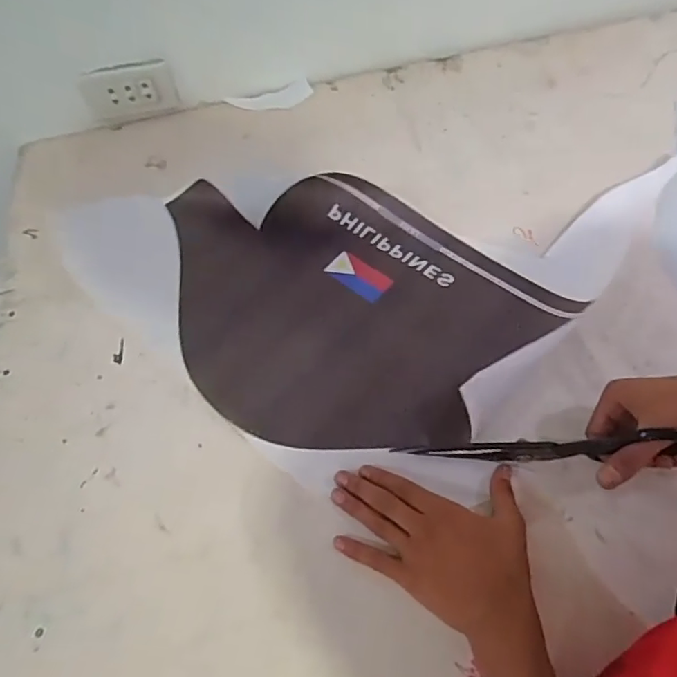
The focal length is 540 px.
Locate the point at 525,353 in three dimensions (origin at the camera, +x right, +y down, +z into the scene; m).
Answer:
(0.173, 0.014, 0.493)

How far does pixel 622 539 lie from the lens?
0.455 meters

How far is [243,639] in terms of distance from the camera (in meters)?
0.448

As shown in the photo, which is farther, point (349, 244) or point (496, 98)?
point (496, 98)

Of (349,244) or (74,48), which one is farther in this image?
(74,48)

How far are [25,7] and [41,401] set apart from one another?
1.998 feet

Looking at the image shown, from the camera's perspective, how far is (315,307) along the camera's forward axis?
0.597m

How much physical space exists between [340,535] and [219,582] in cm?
10.9

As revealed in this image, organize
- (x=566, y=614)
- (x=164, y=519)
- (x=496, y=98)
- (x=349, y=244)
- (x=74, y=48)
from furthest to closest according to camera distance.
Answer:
(x=74, y=48) → (x=496, y=98) → (x=349, y=244) → (x=164, y=519) → (x=566, y=614)

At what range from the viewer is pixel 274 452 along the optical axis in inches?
20.45

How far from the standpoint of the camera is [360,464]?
500mm

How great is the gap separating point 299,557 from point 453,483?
150 mm

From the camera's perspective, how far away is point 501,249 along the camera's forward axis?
61.6 cm

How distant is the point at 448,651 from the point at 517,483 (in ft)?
0.472

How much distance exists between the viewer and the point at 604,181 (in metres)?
0.658

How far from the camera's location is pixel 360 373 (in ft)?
1.826

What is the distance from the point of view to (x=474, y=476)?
0.493m

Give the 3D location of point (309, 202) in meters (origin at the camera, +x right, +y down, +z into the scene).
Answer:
(-0.035, -0.169, 0.667)

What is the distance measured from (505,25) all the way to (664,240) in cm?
69.6

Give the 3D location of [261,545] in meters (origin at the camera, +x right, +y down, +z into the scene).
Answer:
(-0.066, 0.180, 0.485)

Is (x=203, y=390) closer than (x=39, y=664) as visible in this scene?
No

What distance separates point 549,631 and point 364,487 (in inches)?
7.14

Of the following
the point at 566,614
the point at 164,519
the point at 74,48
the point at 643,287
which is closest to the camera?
the point at 566,614
